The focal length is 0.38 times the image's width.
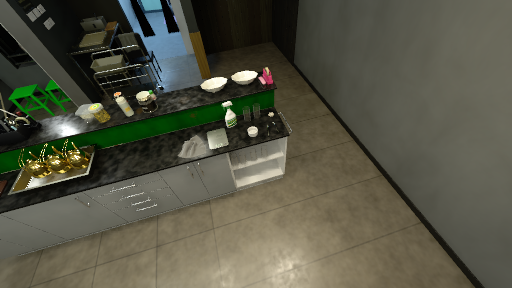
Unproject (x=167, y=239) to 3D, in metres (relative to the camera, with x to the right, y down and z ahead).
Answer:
(-0.940, 1.014, 2.179)

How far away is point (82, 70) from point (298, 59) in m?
3.780

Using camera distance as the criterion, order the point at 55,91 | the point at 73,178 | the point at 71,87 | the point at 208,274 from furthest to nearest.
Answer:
1. the point at 55,91
2. the point at 71,87
3. the point at 208,274
4. the point at 73,178

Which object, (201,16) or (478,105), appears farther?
(201,16)

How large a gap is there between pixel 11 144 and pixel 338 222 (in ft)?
9.814

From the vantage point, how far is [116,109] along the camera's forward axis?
1.838 m

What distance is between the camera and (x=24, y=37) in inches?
106.49

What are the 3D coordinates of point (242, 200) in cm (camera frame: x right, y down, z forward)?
(-15.8, 66.3, 240.8)

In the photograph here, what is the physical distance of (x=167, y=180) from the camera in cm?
185.3

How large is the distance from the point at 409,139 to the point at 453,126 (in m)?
0.426

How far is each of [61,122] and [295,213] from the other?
237.3cm

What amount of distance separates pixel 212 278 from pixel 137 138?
1.482 meters

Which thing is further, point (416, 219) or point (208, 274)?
point (416, 219)

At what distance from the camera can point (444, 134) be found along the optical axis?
1687 millimetres

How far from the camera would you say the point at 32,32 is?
2.691 meters

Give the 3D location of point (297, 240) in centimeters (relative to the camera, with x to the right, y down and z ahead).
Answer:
(42.3, 98.3, 209.0)

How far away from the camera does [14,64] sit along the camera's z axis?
144.33 inches

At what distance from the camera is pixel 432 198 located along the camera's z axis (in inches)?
76.57

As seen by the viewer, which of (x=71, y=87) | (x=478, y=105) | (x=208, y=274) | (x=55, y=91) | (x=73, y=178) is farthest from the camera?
(x=55, y=91)

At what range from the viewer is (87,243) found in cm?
220.5

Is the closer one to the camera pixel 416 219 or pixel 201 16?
pixel 416 219

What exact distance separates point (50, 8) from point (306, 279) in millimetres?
5073

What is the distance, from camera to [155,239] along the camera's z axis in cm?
218.7
